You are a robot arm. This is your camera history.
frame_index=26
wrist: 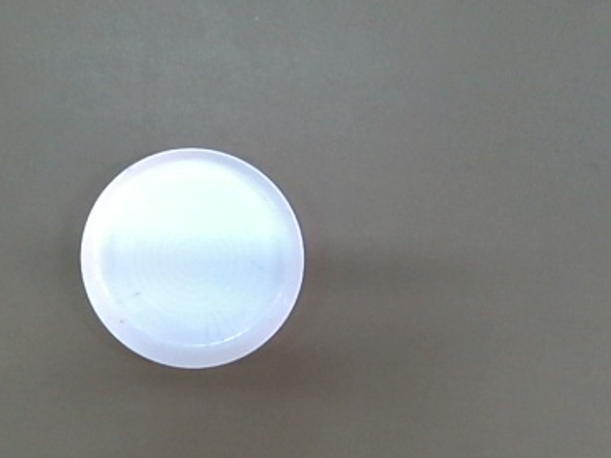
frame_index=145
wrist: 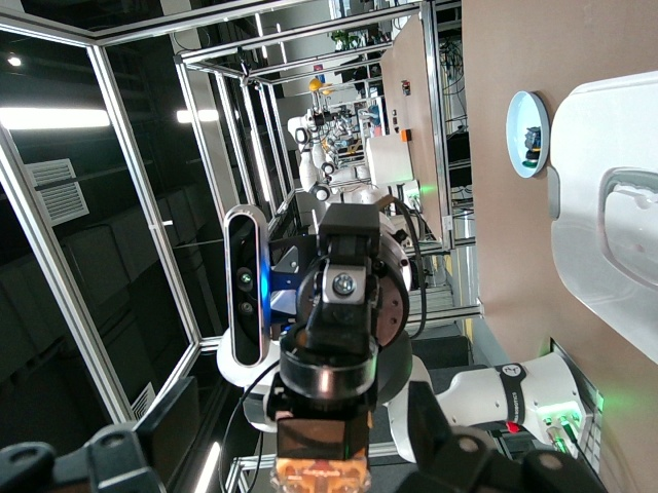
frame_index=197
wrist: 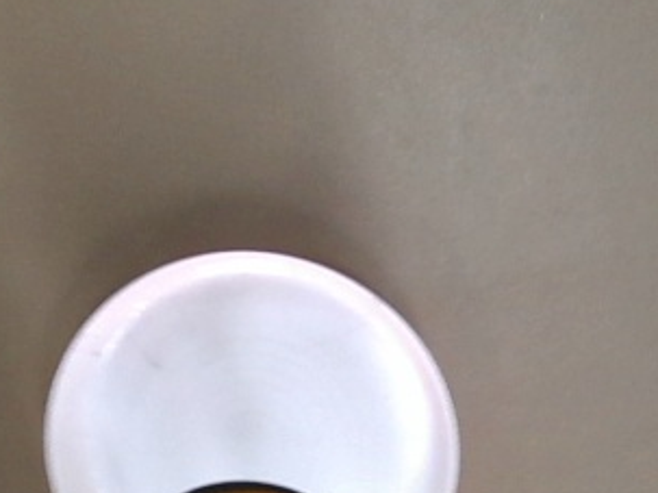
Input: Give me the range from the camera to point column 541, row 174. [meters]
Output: 0.367 meters
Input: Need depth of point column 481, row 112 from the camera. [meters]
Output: 0.366 meters
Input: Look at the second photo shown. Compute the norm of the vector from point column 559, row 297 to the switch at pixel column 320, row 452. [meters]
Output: 0.838 meters
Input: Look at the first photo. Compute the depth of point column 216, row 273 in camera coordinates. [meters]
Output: 0.529 meters
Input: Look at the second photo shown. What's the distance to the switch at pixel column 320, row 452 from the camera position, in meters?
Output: 0.168 meters
